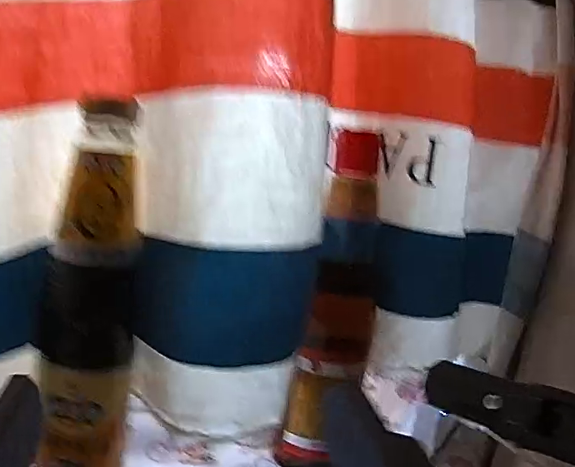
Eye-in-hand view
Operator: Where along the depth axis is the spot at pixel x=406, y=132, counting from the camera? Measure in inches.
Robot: 14in.
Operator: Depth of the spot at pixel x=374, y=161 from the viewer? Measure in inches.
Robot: 14in.
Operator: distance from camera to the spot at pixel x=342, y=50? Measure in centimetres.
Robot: 37cm.
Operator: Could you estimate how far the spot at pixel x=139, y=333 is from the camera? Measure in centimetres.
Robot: 28cm.
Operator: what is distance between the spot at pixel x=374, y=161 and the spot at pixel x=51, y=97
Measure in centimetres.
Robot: 22cm.
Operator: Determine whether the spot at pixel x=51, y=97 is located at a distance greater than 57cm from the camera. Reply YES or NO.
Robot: NO.
